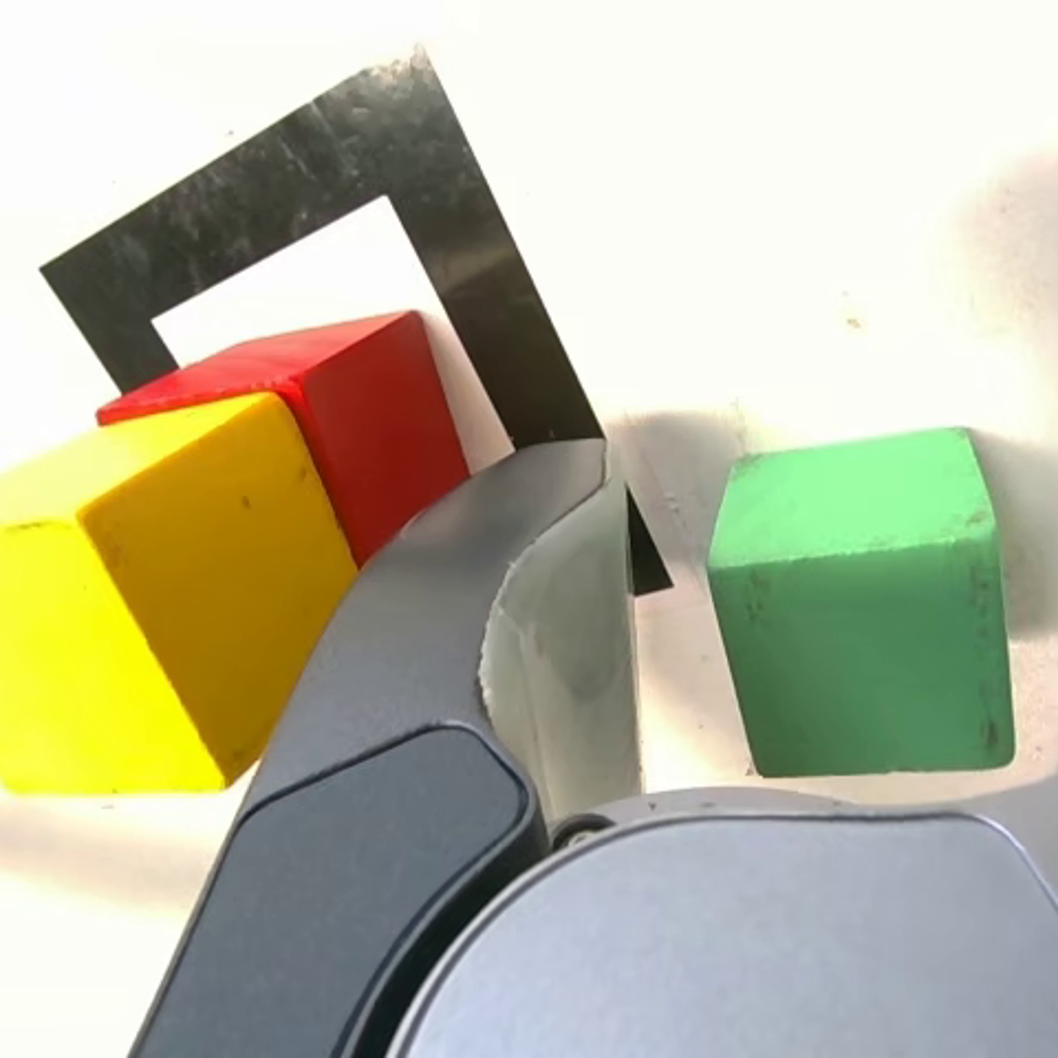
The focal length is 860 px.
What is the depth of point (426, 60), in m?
0.139
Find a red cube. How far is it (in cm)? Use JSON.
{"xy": [366, 408], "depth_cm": 14.1}
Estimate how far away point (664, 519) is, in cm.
16.8
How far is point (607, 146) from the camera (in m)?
0.139
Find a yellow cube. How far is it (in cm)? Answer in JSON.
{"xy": [115, 583], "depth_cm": 9.5}
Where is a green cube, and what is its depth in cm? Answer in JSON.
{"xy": [858, 598], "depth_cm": 11.7}
